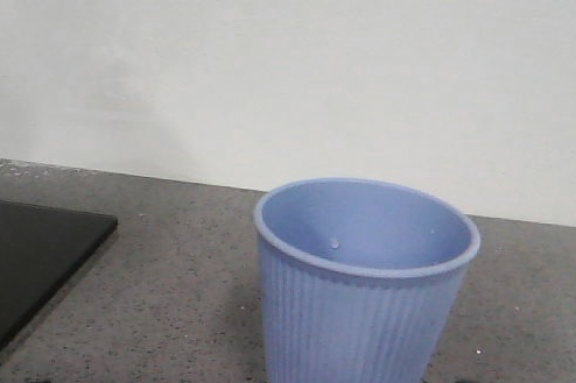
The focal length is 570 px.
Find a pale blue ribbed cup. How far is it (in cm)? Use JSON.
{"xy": [365, 259], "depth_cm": 25.7}
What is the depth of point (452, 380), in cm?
30.0
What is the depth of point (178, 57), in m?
0.462
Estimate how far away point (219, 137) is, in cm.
48.9
